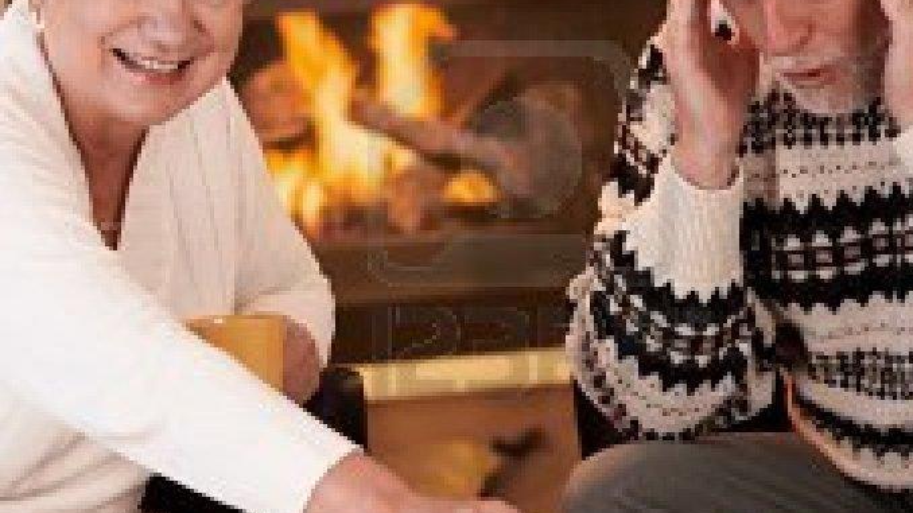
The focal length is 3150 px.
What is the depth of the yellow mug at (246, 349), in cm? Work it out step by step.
Edge pixels: (189, 329), (286, 329)
True size ≈ 8.0 cm
Size in pixels = 286 - 189 = 97 px
Distance = focal length * true size / size in pixels = 3150 * 8.0 / 97 = 259.8 cm
